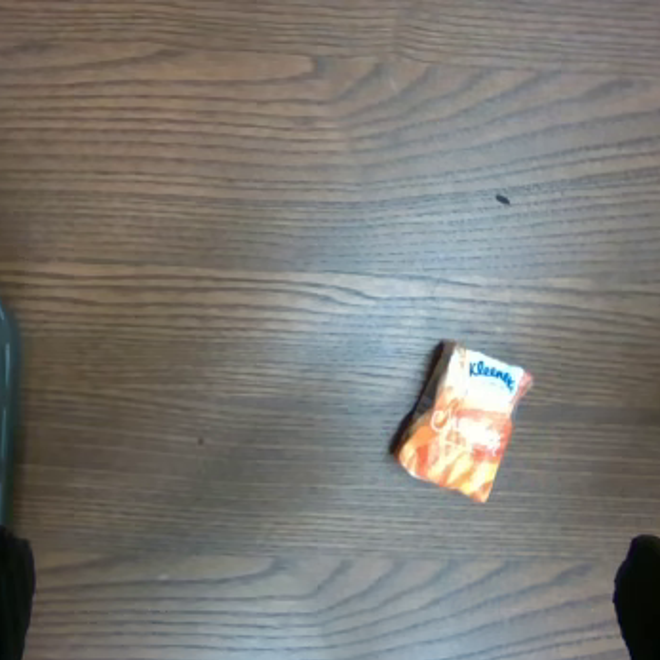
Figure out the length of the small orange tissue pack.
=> 73 millimeters
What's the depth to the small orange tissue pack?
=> 324 millimeters
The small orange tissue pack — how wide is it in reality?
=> 49 millimeters
